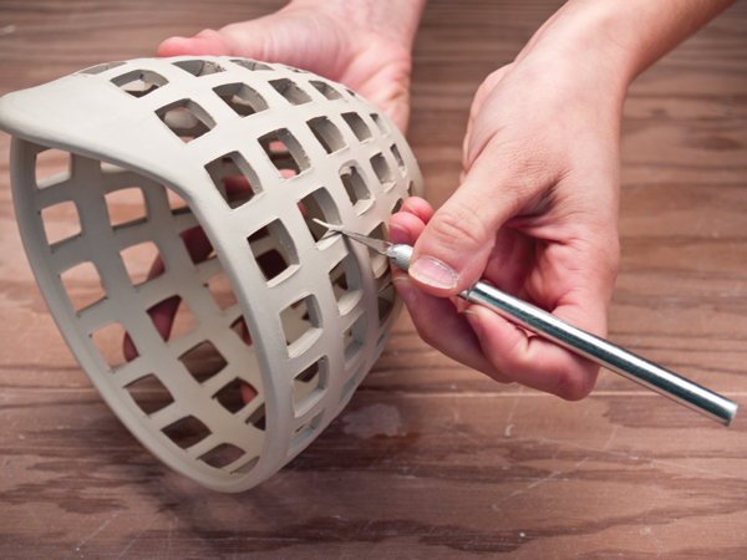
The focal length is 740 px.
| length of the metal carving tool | 14 centimeters |
